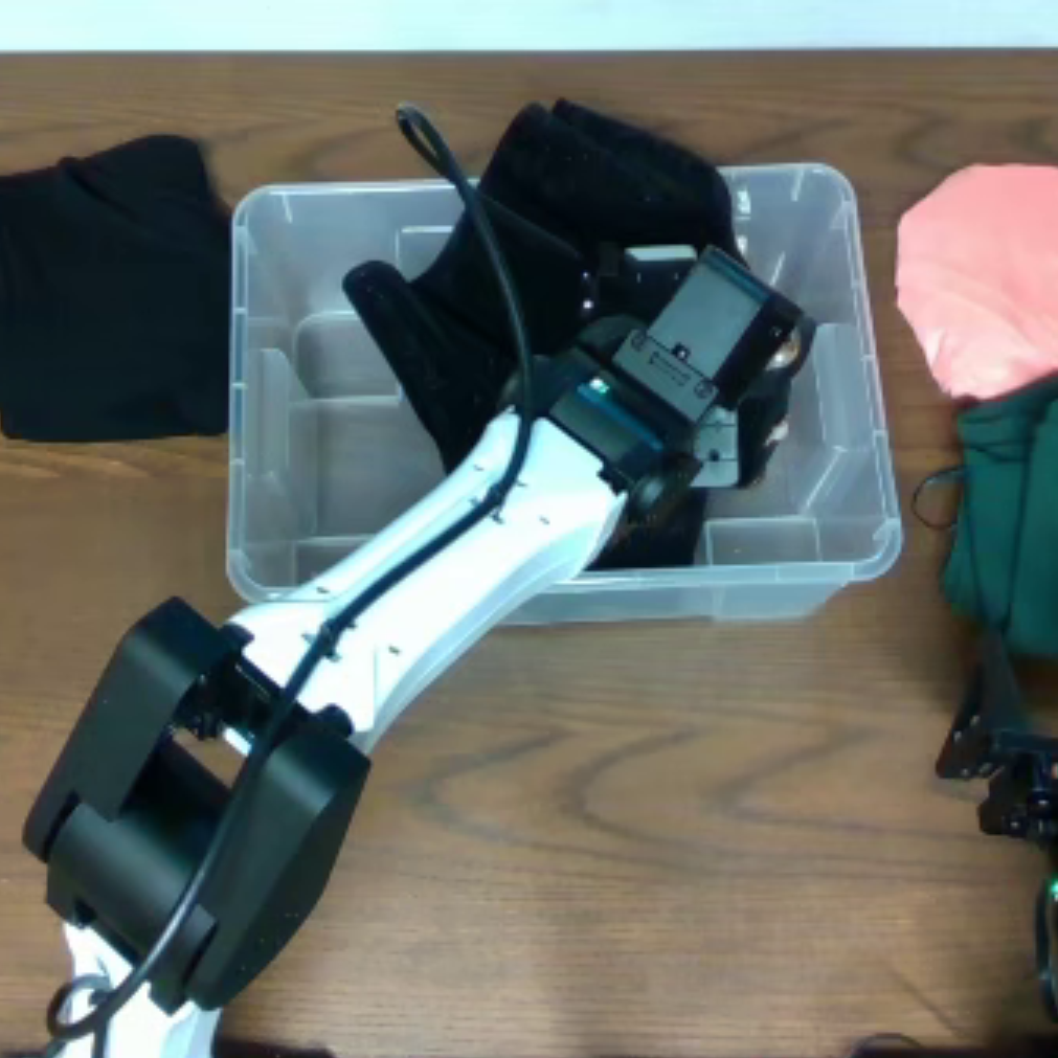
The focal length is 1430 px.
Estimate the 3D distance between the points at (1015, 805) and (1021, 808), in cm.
0.5
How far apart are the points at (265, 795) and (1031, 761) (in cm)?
40.7
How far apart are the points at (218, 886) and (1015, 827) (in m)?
0.439
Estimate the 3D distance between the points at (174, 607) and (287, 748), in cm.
6.4
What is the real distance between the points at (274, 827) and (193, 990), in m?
0.075
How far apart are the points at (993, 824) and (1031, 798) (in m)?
0.036
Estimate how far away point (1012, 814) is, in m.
0.716
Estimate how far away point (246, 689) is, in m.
0.482
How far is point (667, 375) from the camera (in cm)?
64.6
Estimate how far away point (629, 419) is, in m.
0.599
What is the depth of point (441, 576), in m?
0.521
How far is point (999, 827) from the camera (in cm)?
73.1
